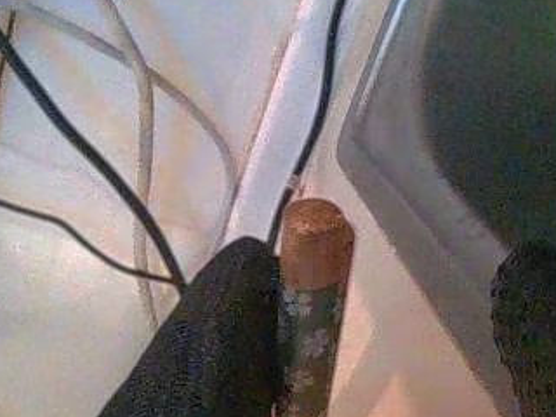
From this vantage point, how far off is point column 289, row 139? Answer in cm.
About 45.7 cm.
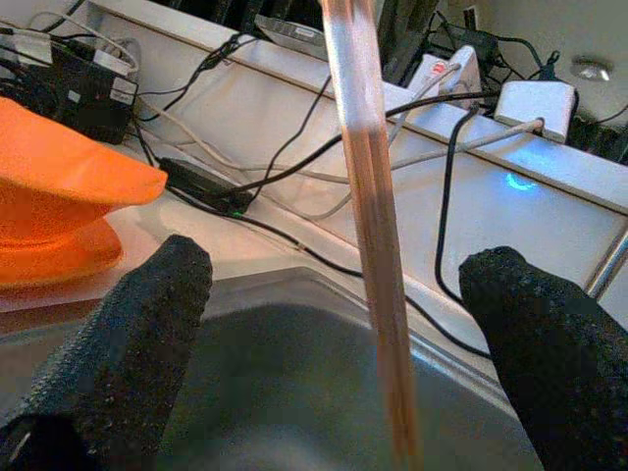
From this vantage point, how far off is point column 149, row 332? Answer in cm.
About 6.8 cm.
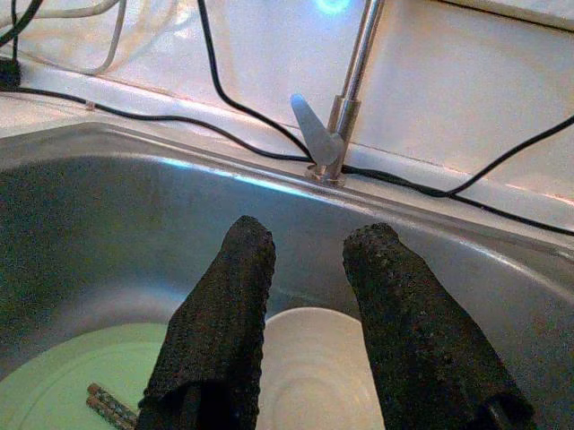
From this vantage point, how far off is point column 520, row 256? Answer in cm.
About 32.2 cm.
